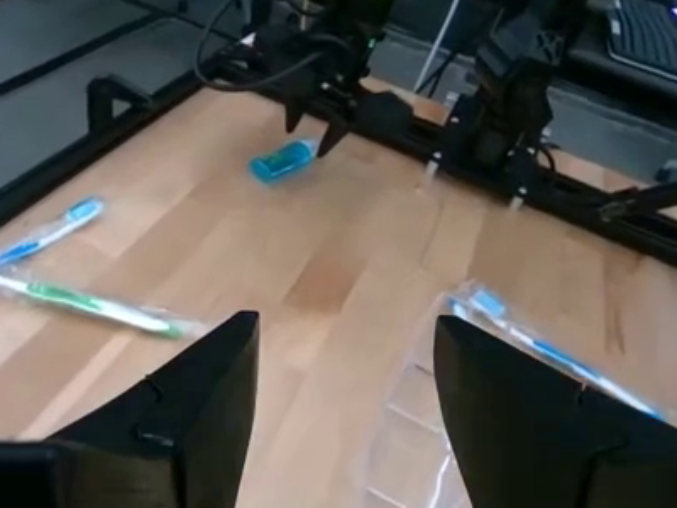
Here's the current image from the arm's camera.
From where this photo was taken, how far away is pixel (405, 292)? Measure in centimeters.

51.7 centimeters

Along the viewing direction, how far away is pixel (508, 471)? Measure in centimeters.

7.9 centimeters

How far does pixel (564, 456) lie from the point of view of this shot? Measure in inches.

2.6 inches

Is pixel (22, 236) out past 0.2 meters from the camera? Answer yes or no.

yes

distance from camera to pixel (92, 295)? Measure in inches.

16.5 inches

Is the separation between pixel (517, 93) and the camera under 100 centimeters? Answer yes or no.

yes

